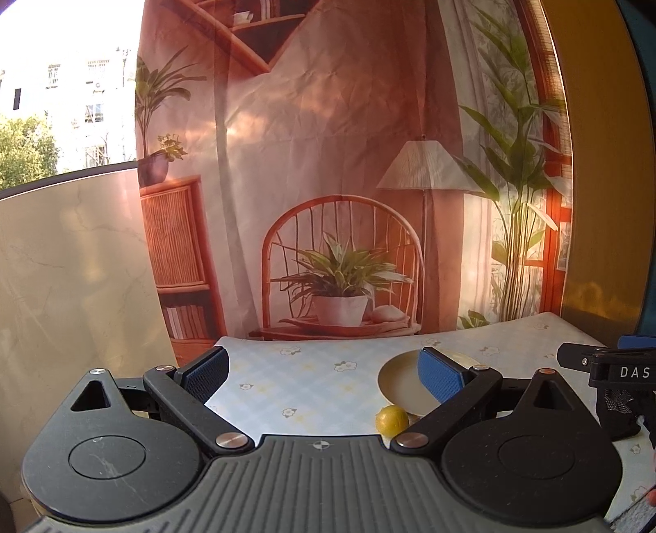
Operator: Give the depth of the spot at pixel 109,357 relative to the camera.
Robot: The estimated depth of the spot at pixel 109,357 from the camera is 0.844 meters.
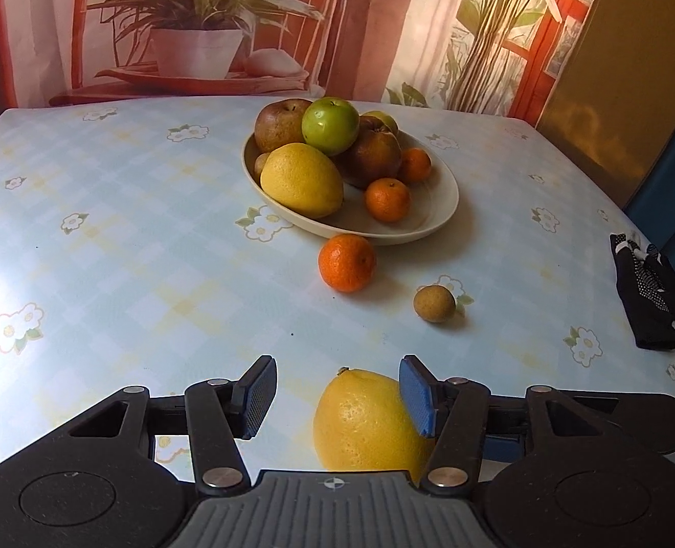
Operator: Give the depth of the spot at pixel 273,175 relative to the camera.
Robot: The estimated depth of the spot at pixel 273,175 from the camera is 0.261 meters.
